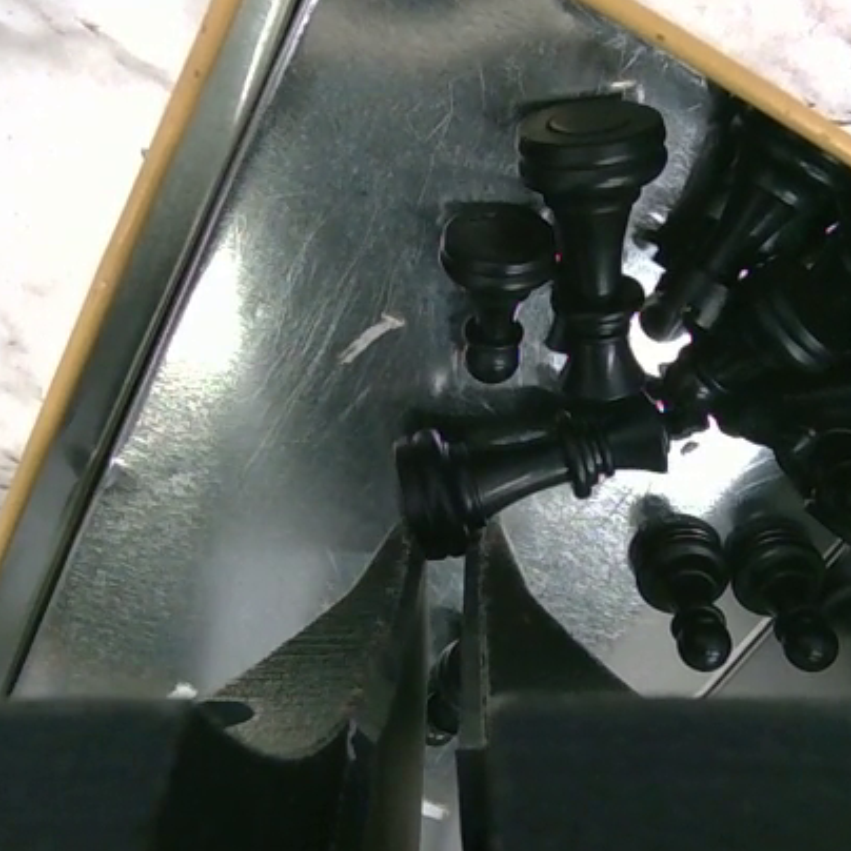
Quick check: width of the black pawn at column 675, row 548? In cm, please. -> About 1.3 centimetres, judging by the image.
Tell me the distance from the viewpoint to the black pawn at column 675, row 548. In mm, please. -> 150 millimetres or so.
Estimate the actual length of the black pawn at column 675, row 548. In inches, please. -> I'd guess 1.0 inches.
